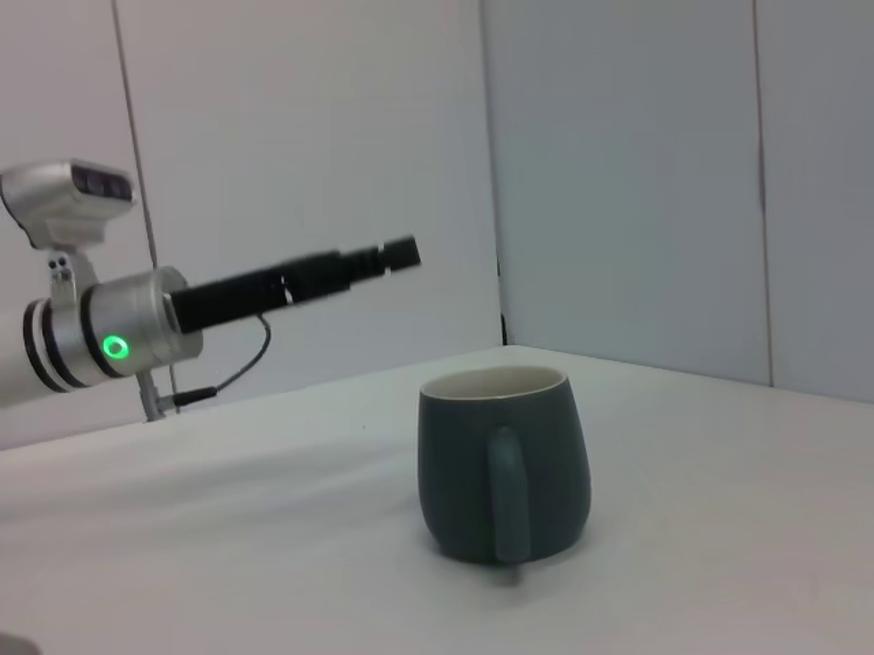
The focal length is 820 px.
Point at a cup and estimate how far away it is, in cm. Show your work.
Pixel: (504, 463)
Edge pixels: (418, 466), (587, 466)
Apparent span = 587 − 418 = 169 px
Real span ≈ 9.3 cm
Depth = focal length × real span / apparent span = 820 × 9.3 / 169 = 45.1 cm
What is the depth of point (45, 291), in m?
0.812
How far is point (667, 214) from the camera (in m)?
0.802
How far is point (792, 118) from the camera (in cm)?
66.5
